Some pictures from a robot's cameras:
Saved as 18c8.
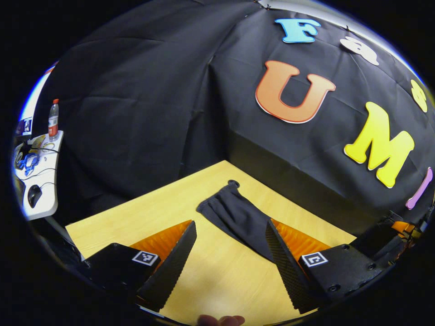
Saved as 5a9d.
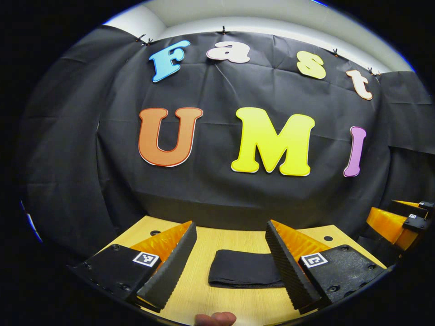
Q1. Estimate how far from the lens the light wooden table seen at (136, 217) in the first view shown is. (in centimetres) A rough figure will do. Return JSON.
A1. {"estimate_cm": 32}

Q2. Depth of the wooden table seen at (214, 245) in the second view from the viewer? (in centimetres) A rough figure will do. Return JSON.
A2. {"estimate_cm": 56}

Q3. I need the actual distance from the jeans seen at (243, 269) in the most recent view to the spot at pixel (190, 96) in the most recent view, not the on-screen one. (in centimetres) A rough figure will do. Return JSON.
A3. {"estimate_cm": 79}

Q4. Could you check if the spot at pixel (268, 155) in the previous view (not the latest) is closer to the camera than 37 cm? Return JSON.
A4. {"estimate": false}

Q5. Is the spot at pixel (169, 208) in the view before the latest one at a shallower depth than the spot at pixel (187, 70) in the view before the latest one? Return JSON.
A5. {"estimate": true}

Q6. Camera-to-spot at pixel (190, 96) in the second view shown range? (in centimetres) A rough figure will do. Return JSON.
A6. {"estimate_cm": 54}

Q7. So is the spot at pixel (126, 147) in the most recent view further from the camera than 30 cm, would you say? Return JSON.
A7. {"estimate": true}

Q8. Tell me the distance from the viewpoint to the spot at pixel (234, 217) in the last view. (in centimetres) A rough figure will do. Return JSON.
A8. {"estimate_cm": 57}

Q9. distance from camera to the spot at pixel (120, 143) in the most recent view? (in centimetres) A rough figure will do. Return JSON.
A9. {"estimate_cm": 58}

